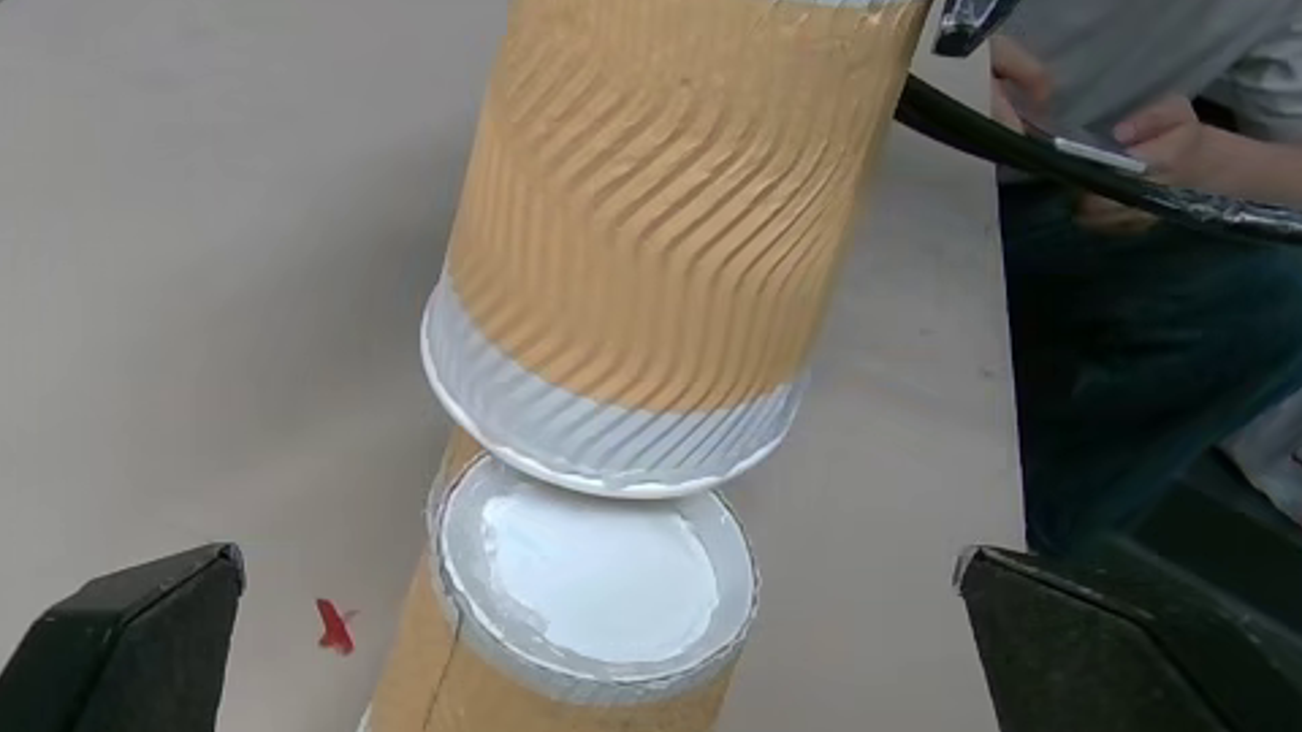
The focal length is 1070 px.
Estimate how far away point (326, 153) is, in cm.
36.2
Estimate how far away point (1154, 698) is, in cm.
7.3
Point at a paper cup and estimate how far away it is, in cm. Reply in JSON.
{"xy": [703, 63], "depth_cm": 12.7}
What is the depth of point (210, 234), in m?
0.33
